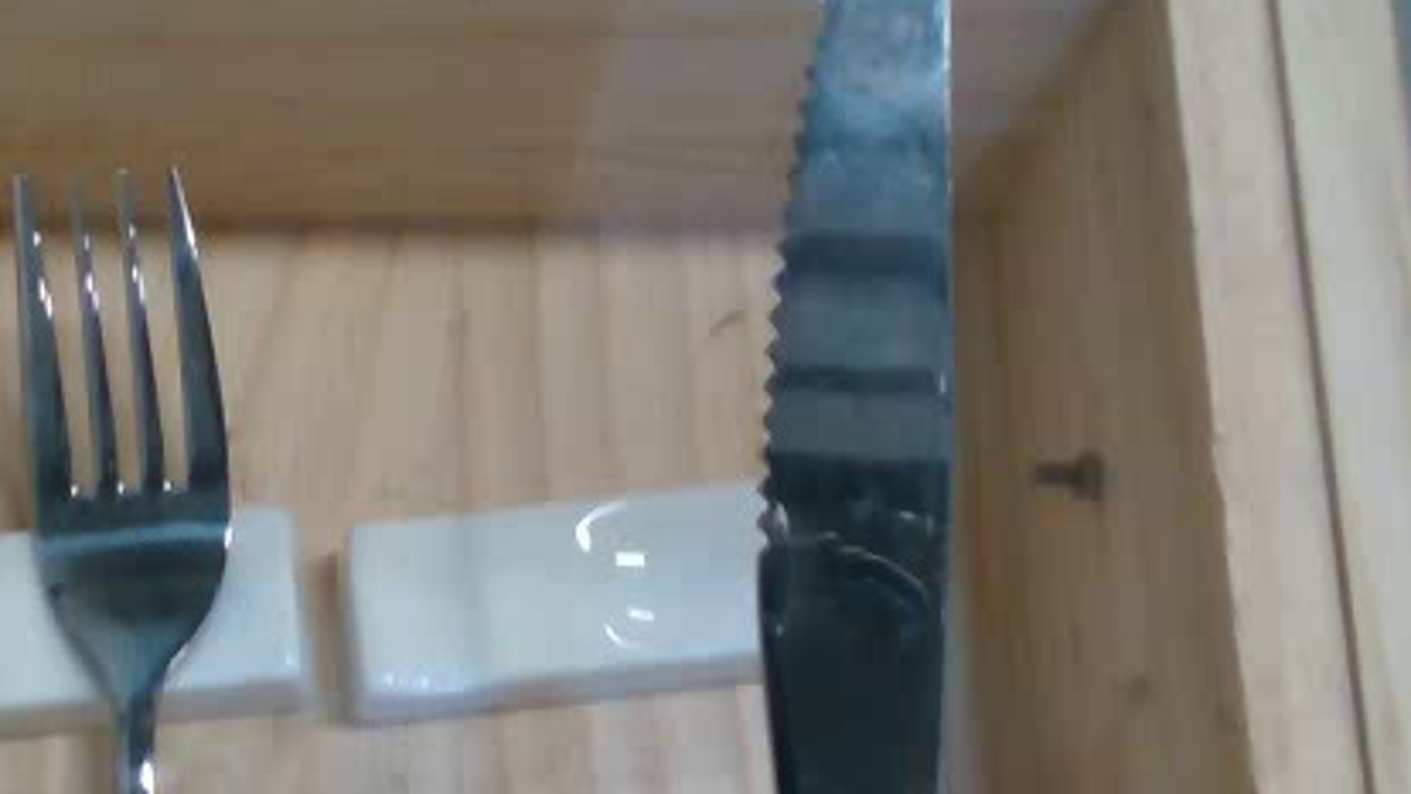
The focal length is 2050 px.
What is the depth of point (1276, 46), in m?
0.297
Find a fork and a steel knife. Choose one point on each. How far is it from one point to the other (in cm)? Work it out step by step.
Fork: at (120, 553), depth ≈ 34.2 cm
Steel knife: at (860, 553), depth ≈ 16.7 cm
Gap in the image plane ≈ 9.0 cm
Depth gap = 34.2 − 16.7 = 17.5 cm
Straight-line distance = √(gap in the image plane² + depth gap²) = √(9.0² + 17.5²) = 19.7 cm
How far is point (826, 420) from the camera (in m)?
0.167
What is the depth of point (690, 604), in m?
0.346
